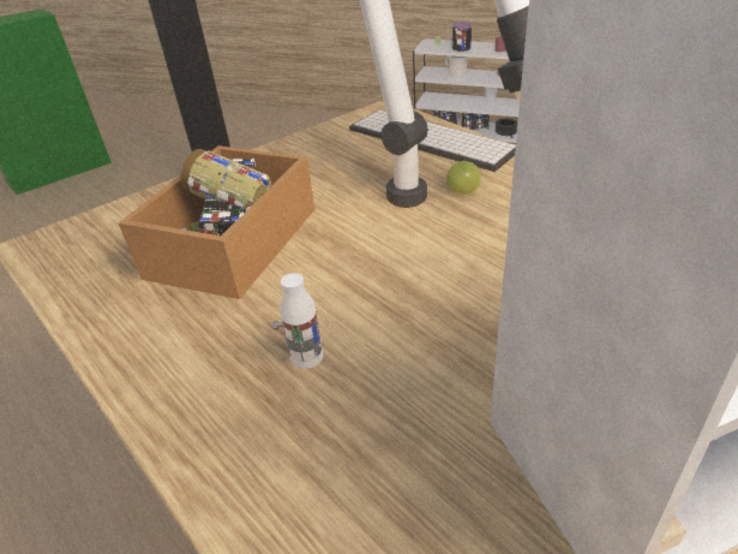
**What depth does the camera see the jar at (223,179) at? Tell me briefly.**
The depth of the jar at (223,179) is 1014 mm.

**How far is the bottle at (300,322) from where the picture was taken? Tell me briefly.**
The distance between the lens and the bottle at (300,322) is 793 mm.

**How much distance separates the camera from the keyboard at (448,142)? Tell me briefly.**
The distance between the lens and the keyboard at (448,142) is 1378 mm.

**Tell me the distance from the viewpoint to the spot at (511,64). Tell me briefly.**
The estimated depth of the spot at (511,64) from the camera is 861 mm.

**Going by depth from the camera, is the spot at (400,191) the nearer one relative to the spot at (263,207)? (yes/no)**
no

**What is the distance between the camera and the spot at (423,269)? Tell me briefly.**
From the lens, the spot at (423,269) is about 1015 mm away.

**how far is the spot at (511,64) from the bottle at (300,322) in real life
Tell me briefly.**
The spot at (511,64) lies at a distance from the bottle at (300,322) of about 505 mm.

